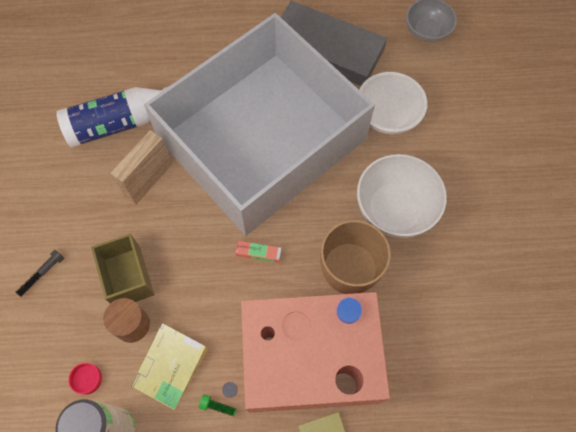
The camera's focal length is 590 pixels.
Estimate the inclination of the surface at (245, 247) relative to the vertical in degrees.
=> 90°
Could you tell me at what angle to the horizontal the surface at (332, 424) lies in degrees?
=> 0°
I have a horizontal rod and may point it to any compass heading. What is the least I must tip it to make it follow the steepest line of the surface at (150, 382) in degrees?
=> 17°
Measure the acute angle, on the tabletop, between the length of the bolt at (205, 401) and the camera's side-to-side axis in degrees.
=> 18°
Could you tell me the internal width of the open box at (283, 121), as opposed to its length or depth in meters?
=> 0.20 metres
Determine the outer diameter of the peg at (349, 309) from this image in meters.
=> 0.03 metres
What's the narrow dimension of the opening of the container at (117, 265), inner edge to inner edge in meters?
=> 0.05 metres
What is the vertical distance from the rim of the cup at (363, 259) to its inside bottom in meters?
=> 0.07 metres
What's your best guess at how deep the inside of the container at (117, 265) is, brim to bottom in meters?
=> 0.05 metres
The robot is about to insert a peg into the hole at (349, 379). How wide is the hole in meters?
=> 0.03 metres
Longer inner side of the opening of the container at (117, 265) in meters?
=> 0.07 metres
